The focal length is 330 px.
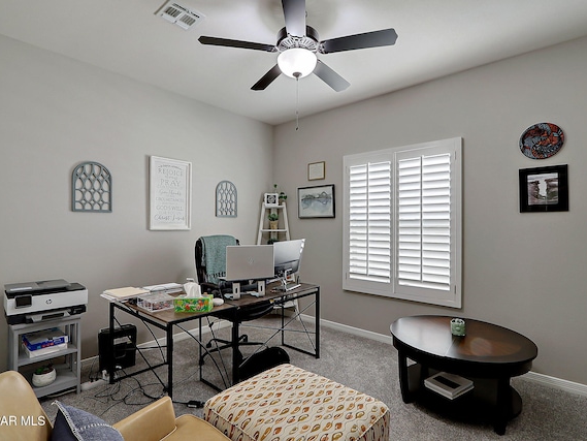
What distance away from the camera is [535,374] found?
2716 mm

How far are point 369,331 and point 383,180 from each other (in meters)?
1.76

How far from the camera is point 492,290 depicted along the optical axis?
295 cm

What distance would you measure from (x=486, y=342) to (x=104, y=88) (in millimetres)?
3996

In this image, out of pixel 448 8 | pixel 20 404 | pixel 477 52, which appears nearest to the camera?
pixel 20 404

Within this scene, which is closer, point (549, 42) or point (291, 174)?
point (549, 42)

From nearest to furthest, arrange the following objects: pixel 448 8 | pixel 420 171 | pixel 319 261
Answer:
pixel 448 8
pixel 420 171
pixel 319 261

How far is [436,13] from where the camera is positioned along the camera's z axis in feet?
7.46

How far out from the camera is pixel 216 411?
1648 mm

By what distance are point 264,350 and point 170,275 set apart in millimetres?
1398

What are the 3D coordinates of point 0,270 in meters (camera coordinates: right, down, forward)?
(-2.33, 0.40, 2.68)

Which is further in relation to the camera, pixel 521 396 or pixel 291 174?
pixel 291 174

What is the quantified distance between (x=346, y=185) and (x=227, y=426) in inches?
118

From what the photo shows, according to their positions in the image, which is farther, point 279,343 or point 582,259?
point 279,343

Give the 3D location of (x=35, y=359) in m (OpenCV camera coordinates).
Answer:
(-1.89, 1.02, 2.46)

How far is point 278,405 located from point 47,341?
201cm

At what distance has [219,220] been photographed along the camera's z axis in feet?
14.0

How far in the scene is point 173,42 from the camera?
8.94ft

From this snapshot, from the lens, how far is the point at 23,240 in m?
2.79

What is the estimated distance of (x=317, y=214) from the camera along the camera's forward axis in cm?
435

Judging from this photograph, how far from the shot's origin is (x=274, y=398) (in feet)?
5.57

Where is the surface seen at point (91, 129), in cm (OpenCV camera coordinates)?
(-191, -86, 316)

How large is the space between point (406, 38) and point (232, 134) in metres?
2.52
